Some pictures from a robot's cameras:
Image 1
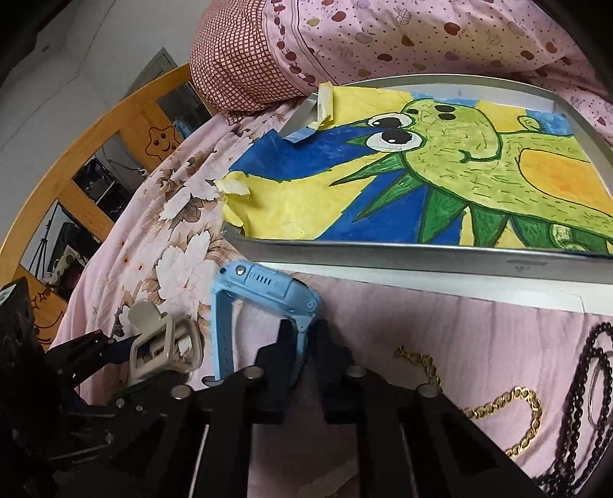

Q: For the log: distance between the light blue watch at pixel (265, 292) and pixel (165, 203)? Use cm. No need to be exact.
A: Straight line: 31 cm.
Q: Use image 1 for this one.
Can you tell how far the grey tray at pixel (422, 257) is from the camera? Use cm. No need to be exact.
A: Looks like 10 cm.
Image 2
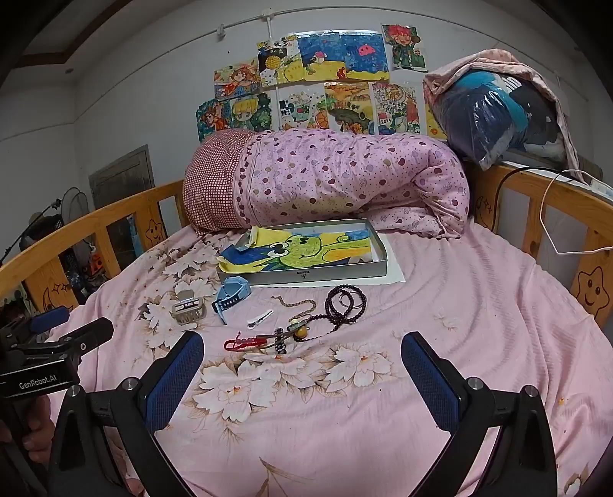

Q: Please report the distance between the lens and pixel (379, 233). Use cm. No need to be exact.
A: Depth: 64 cm.
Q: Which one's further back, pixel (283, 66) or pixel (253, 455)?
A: Pixel (283, 66) is further away.
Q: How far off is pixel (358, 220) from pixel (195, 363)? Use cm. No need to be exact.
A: It's about 62 cm.
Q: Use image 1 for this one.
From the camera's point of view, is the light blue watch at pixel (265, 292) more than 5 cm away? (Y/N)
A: Y.
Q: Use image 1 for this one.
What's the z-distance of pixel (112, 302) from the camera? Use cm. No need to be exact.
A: The depth is 23 cm.
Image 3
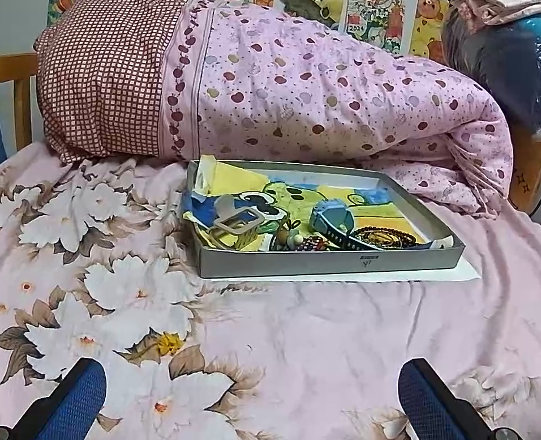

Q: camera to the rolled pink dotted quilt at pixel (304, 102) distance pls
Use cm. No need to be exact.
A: I'd say 54 cm.
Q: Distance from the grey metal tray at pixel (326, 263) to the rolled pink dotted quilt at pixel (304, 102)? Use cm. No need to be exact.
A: Somewhere around 29 cm.
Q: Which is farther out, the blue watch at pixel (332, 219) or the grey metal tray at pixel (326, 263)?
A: The blue watch.
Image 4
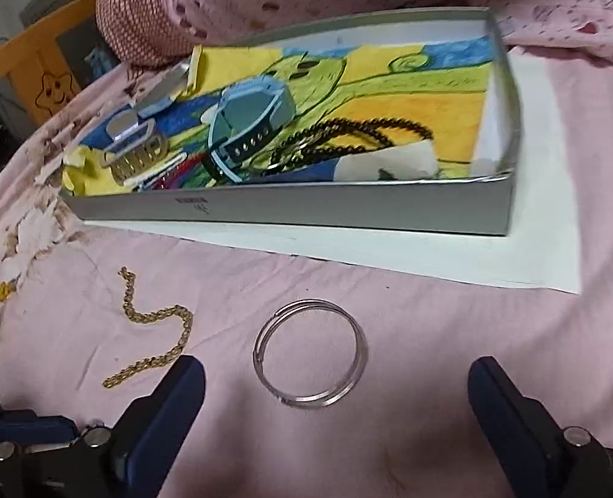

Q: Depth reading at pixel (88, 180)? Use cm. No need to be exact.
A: It's roughly 31 cm from the lens.
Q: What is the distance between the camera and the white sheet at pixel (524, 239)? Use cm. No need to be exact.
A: Somewhere near 14 cm.
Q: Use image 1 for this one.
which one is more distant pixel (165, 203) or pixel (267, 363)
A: Pixel (165, 203) is the more distant one.
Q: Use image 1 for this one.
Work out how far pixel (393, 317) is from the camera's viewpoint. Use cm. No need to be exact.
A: The depth is 11 cm.
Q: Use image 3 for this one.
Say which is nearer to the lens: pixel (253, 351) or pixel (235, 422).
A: pixel (235, 422)
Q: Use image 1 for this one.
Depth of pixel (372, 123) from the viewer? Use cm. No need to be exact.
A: Approximately 22 cm.
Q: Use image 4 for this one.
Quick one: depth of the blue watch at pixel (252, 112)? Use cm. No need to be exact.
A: Maybe 25 cm.
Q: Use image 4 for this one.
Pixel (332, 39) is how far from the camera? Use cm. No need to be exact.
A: 34 cm from the camera.
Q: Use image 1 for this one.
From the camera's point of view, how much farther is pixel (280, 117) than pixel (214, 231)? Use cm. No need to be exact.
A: About 13 cm.
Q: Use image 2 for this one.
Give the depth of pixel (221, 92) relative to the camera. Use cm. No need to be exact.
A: Depth: 111 cm.
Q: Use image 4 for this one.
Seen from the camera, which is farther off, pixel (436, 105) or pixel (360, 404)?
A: Pixel (436, 105) sits farther back.
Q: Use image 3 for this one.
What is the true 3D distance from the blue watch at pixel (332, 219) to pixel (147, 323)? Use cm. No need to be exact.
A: It's about 28 cm.
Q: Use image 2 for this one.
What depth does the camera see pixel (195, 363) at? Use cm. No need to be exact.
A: Close to 9 cm.
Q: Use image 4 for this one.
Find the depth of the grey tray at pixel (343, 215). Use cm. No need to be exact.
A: The camera is 17 cm from the grey tray at pixel (343, 215).
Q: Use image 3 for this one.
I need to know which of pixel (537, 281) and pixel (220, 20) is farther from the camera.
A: That's pixel (220, 20).
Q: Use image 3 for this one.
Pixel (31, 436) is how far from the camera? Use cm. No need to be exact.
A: Somewhere near 6 cm.
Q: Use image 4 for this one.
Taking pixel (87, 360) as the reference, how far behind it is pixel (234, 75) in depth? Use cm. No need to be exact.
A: 20 cm behind.
